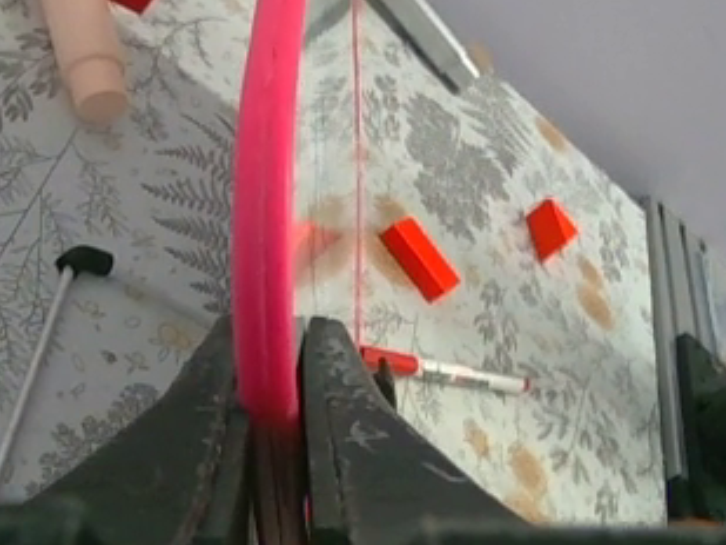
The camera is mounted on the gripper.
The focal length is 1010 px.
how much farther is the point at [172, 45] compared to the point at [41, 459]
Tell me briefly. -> Estimated 8.7 inches.
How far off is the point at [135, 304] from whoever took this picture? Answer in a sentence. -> The point at [135, 304] sits about 16.9 inches away.
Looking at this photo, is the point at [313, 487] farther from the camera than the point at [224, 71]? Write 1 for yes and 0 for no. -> 0
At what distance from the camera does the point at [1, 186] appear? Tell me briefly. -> Somewhere near 16.4 inches.
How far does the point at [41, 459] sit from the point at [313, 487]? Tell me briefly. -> Estimated: 11.5 inches.
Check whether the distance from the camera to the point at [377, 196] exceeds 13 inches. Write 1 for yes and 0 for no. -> 1
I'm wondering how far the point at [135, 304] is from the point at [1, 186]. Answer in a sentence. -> My estimate is 3.0 inches.
